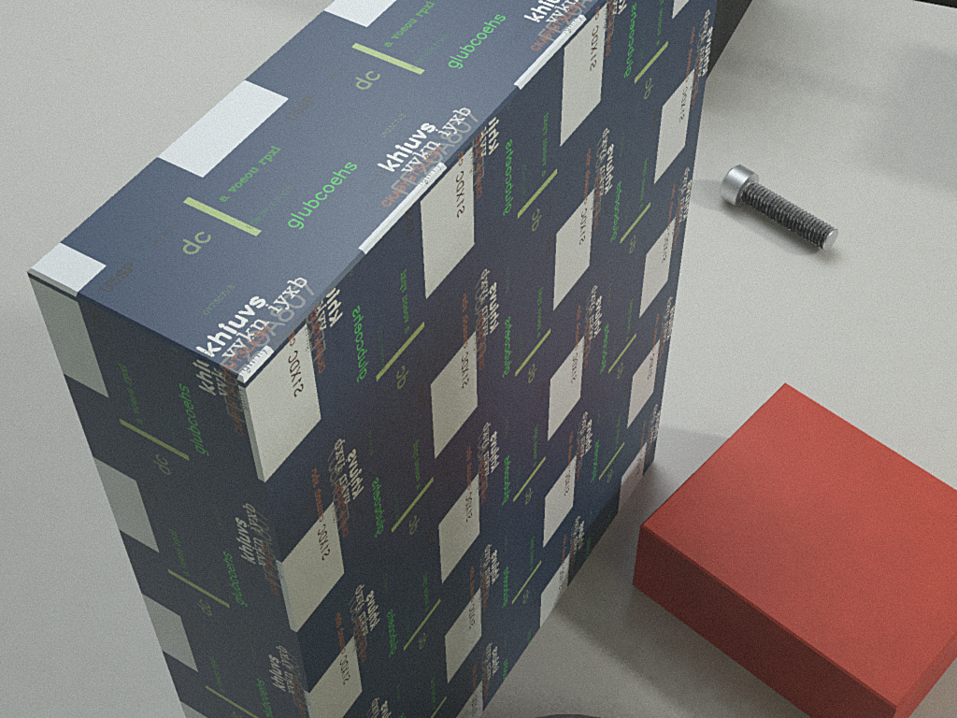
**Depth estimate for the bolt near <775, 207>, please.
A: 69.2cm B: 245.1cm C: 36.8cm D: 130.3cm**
A: 69.2cm

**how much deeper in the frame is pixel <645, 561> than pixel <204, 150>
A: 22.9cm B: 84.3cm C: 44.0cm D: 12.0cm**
A: 22.9cm

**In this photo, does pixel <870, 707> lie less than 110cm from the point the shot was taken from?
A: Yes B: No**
A: Yes

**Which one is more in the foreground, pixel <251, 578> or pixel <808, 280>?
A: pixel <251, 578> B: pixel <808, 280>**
A: pixel <251, 578>

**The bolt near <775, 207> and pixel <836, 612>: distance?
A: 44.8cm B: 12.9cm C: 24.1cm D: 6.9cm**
C: 24.1cm

